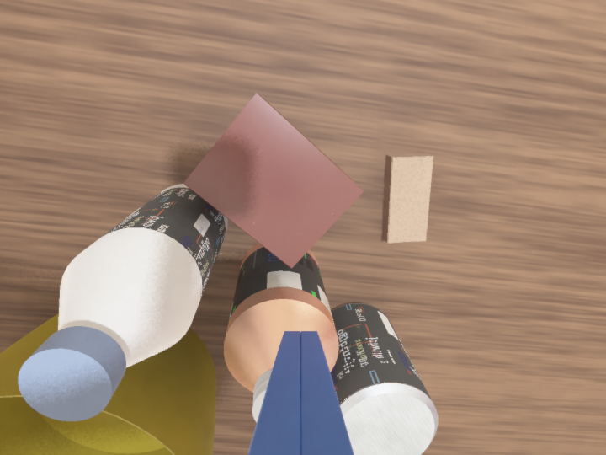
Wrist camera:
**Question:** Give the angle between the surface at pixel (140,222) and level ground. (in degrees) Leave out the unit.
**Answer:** 90

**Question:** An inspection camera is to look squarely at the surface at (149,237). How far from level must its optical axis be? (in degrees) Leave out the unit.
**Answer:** 0

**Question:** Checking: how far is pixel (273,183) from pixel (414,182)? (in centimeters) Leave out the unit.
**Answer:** 13

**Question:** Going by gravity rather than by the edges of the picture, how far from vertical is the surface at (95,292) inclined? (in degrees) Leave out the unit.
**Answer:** 26

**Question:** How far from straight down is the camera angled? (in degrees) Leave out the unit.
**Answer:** 18

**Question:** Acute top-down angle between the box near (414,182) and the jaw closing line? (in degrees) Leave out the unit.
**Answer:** 89

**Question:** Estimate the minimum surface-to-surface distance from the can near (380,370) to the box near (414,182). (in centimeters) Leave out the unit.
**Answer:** 6

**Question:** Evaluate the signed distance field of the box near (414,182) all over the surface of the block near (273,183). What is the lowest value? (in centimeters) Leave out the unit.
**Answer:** 4

